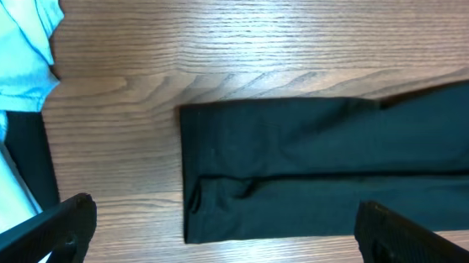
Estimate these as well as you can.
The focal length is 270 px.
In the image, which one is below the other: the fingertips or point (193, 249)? point (193, 249)
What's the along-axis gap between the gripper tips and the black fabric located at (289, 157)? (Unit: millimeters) 172 mm
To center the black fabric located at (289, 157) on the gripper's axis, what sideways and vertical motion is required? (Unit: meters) 0.07 m right, 0.10 m down
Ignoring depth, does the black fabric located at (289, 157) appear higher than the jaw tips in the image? yes
